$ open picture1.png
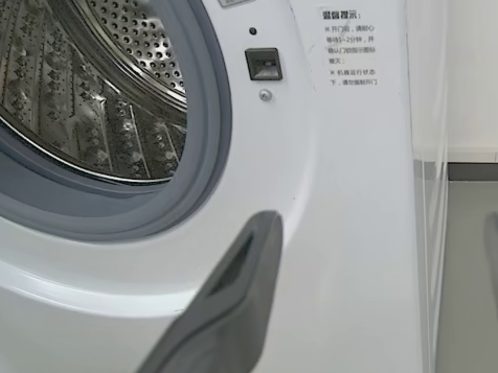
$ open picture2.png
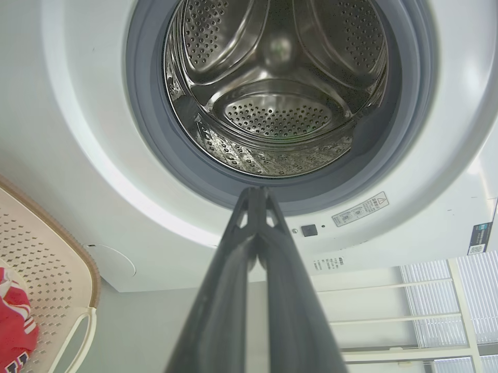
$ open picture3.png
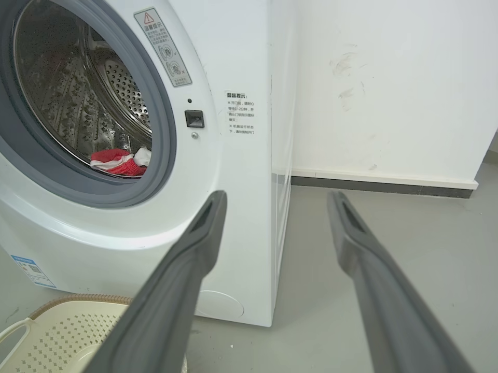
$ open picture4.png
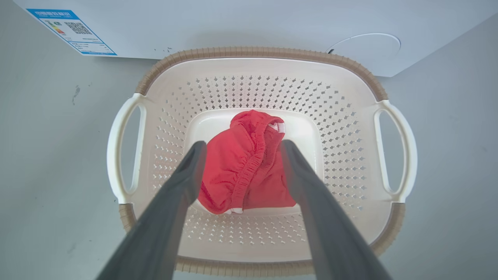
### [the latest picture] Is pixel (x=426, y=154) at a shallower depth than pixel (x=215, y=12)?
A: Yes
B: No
B

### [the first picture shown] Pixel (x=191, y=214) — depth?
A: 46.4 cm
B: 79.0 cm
A

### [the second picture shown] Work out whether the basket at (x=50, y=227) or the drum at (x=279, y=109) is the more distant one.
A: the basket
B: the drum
B

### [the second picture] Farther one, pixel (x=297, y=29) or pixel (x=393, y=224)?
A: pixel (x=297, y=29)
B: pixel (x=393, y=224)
A

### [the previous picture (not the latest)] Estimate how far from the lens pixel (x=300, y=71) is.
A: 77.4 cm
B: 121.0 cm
A

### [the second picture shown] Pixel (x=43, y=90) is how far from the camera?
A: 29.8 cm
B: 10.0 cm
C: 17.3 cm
A

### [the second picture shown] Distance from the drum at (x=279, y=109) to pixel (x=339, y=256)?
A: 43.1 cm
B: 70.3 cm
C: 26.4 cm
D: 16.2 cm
A

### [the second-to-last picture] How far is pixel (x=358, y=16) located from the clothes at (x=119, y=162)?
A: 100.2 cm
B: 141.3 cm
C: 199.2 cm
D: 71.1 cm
D

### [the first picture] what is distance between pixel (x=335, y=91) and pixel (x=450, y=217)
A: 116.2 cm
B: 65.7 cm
B

